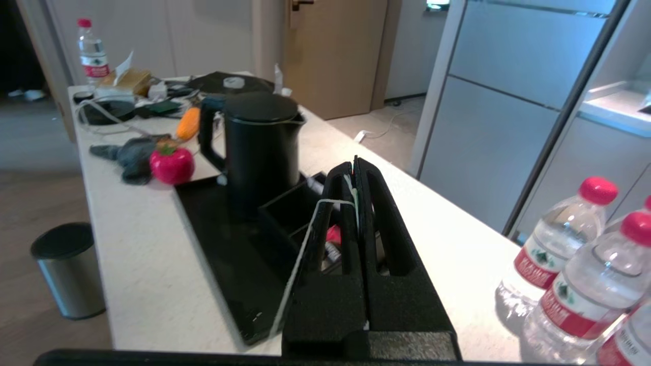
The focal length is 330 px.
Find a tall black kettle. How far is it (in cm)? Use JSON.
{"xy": [263, 118], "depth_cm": 48.9}
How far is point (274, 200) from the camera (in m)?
0.52
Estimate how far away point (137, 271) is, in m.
0.46
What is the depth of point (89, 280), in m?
1.28
